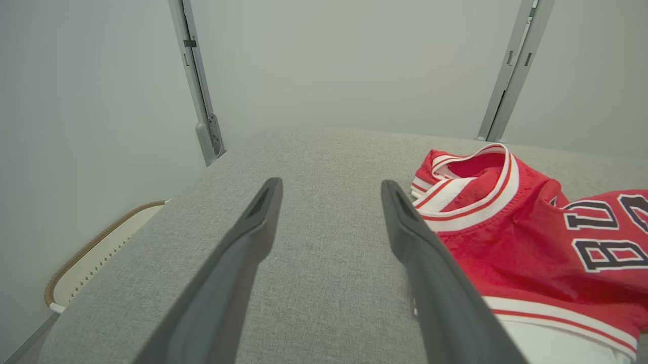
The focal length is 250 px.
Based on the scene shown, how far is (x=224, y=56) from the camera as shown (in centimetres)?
82.5

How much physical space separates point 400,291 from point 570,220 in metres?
0.15

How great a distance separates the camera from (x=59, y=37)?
1.353ft

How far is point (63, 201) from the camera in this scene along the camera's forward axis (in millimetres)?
449

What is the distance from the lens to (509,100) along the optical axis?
0.73m

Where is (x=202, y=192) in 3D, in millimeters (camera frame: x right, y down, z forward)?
(-167, 24, 338)

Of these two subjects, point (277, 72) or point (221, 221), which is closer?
point (221, 221)

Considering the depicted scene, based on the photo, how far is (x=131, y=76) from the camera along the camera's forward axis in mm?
569

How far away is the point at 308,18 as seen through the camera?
72.2cm

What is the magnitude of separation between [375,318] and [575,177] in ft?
1.24

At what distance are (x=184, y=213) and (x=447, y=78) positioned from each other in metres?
0.77

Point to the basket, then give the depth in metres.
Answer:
(86, 263), 0.481 metres

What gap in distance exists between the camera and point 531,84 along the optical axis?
692 millimetres

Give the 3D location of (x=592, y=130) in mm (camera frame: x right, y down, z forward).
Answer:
(819, -135, 714)

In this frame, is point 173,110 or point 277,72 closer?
point 173,110

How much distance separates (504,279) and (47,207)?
2.274 ft

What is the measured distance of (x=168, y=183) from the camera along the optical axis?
2.372 feet

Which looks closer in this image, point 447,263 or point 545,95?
point 447,263
